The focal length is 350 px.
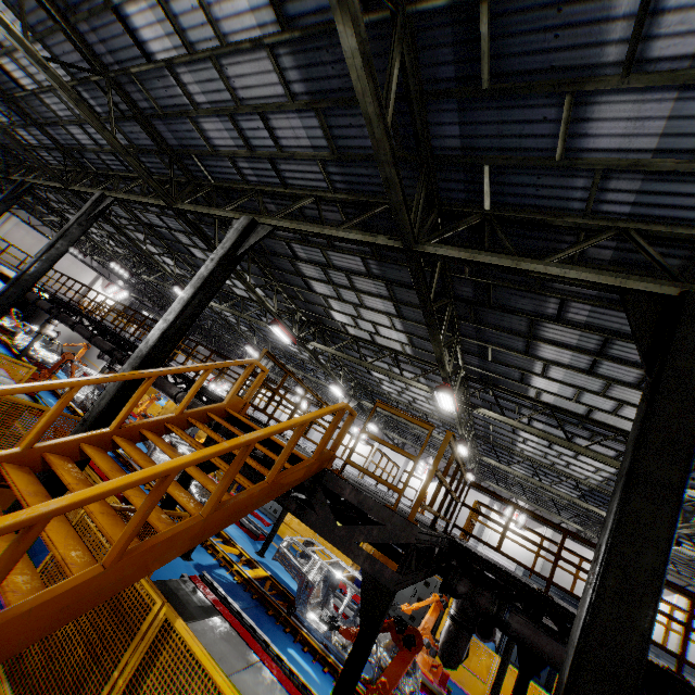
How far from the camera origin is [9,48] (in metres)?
9.13

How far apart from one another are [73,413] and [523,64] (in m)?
20.5

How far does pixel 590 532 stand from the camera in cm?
2094

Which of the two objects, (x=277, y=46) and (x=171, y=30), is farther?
(x=171, y=30)

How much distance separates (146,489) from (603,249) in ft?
49.8

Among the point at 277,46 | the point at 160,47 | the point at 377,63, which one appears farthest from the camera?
the point at 160,47

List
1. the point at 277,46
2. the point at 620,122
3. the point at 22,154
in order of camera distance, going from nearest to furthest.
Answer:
the point at 620,122 < the point at 277,46 < the point at 22,154

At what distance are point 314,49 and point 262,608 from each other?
40.9 feet

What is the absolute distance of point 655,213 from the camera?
15.1 feet

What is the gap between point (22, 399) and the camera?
23.5 feet

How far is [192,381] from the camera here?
509 inches

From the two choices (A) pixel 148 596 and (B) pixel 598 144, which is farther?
(B) pixel 598 144

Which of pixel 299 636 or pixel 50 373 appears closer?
pixel 299 636

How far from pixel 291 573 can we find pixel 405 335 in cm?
797

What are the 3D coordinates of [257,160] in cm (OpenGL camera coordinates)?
(-206, 430, -797)

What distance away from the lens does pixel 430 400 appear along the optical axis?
17.5 m

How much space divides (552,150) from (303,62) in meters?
3.88

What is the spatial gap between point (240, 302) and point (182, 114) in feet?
42.1

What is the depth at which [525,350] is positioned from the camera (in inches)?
360

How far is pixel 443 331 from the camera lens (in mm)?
8977

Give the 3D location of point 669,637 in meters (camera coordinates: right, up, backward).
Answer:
(21.08, -19.02, -22.75)

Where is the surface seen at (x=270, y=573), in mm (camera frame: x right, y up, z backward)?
(-2482, -7340, -11266)

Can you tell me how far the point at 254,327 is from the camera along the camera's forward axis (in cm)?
2405
